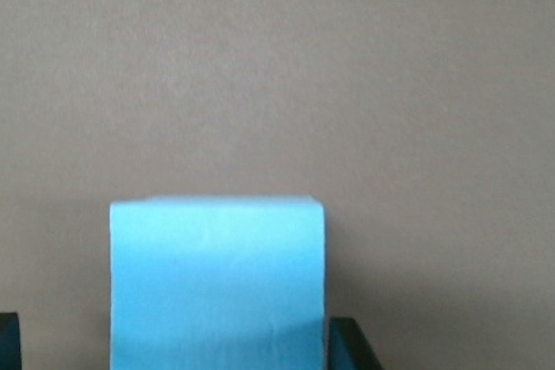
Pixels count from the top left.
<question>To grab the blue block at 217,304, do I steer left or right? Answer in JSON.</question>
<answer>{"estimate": "right"}</answer>
